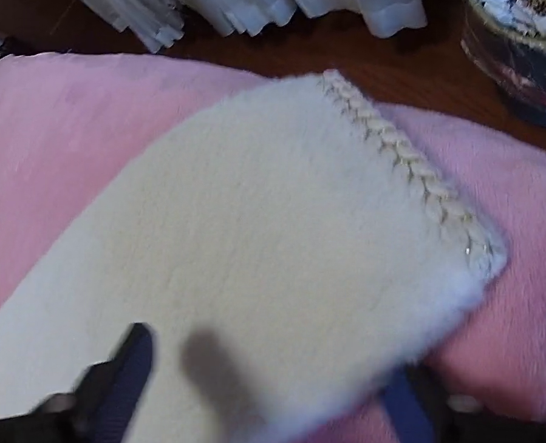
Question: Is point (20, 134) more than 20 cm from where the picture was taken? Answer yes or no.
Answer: yes

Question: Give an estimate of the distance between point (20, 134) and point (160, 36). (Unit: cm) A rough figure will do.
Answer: 97 cm

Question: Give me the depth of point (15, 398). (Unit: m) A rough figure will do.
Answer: 0.20 m

